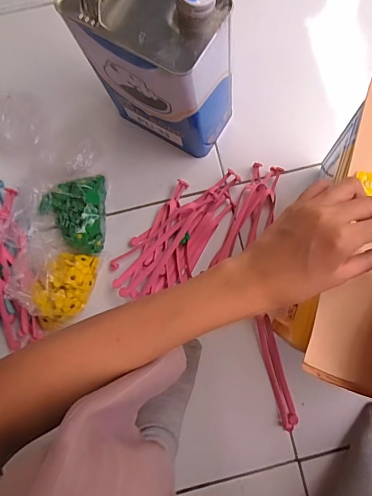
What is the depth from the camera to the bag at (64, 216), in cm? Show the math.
Opposite edges: (88, 176), (89, 256)
Actual span parallel to the image plane ≈ 11.9 cm
Span in pixels = √((89 − 88)² + (256 − 176)²) = 80 px
Focal length ≈ 380 px
Distance = focal length × actual span / span in pixels = 380 × 11.9 / 80 = 56.5 cm
